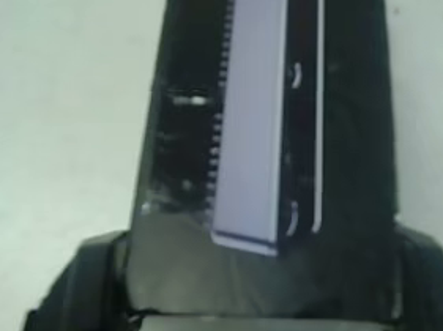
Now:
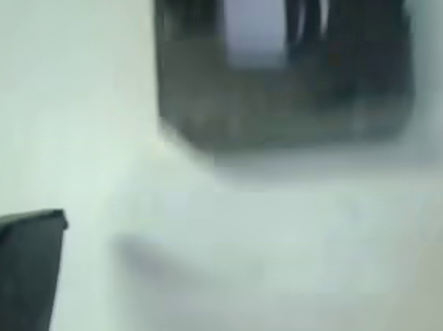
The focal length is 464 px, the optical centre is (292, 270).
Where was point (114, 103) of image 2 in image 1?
[111, 206]
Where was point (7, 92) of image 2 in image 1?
[13, 171]
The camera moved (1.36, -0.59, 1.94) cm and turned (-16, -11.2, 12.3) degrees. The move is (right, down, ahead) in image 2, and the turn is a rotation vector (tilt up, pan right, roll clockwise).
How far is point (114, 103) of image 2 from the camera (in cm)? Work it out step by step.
In image 1: (111, 206)
Lens distortion: small
Corrected for the turn = (111, 206) rotated by (16, 11.2, -12.3) degrees = (177, 106)
Shift in x = 177 − 114 = 63 px
Pixels from centre = 177 − 292 = -115 px
Depth = (focal length × move right − pixels from centre × move ahead) ÷ shift = (464 × 1.36 − (-115) × 1.94) ÷ 63 = (631.04 − (-223.1)) ÷ 63 = 854.14 ÷ 63 = 13.6 cm
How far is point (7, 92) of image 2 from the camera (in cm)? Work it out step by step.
In image 1: (13, 171)
Lens distortion: small
Corrected for the turn = (13, 171) rotated by (16, 11.2, -12.3) degrees = (80, 96)
Shift in x = 80 − 7 = 73 px
Pixels from centre = 80 − 292 = -212 px
Depth = (focal length × move right − pixels from centre × move ahead) ÷ shift = (464 × 1.36 − (-212) × 1.94) ÷ 73 = (631.04 − (-411.28)) ÷ 73 = 1042.32 ÷ 73 = 14.3 cm
